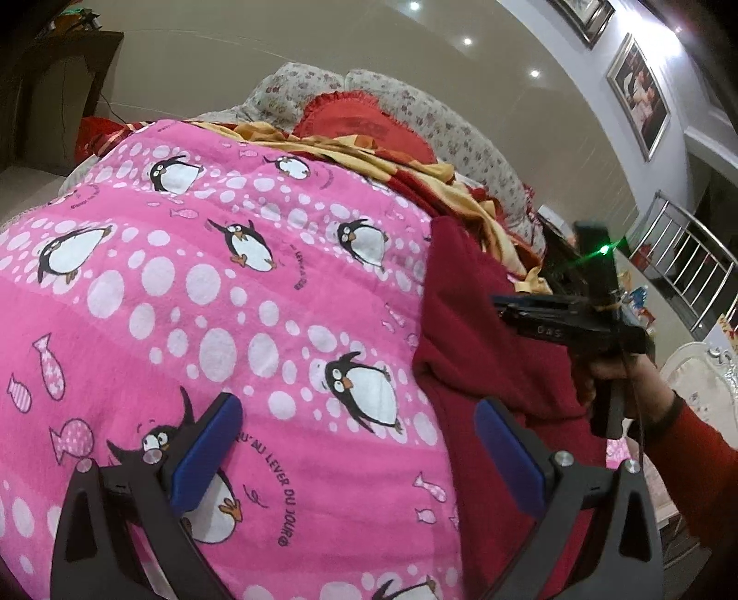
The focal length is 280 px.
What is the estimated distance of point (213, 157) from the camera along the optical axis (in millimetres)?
211

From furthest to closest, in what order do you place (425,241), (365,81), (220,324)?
(365,81), (425,241), (220,324)

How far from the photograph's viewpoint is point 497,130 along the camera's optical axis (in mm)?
1006

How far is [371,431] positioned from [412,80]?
1267 mm

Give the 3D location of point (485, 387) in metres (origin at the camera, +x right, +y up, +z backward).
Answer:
(0.096, -0.053, -0.189)

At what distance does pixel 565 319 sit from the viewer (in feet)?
0.592

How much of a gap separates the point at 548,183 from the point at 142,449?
1.801 meters

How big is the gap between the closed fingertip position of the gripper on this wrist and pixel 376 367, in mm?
50

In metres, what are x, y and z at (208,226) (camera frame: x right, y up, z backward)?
(-0.092, 0.055, -0.152)

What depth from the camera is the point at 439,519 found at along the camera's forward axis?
12.2 cm

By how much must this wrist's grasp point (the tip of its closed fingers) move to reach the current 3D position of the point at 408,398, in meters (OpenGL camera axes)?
(0.034, -0.019, -0.048)

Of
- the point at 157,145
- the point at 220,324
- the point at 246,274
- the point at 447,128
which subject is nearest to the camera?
the point at 220,324

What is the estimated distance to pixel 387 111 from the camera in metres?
0.720

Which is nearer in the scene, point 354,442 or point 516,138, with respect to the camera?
point 354,442

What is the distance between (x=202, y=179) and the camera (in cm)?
19.9

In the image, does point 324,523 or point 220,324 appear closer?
point 324,523

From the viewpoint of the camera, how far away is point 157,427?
0.256 feet

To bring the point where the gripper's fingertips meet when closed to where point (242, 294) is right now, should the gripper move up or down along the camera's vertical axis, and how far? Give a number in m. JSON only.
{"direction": "up", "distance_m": 0.046}

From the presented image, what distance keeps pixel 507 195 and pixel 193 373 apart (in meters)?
1.187

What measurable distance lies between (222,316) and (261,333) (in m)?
0.022

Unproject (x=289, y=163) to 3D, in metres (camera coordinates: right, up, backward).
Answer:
(-0.067, 0.153, -0.249)

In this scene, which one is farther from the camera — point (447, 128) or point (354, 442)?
point (447, 128)

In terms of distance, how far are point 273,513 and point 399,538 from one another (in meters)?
0.064

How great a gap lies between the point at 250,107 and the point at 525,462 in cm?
97.7

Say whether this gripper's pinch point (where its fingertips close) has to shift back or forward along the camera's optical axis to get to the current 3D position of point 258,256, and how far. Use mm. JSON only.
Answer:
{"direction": "forward", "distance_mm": 37}

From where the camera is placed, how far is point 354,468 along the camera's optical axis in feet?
0.401

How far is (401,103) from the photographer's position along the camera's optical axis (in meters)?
0.717
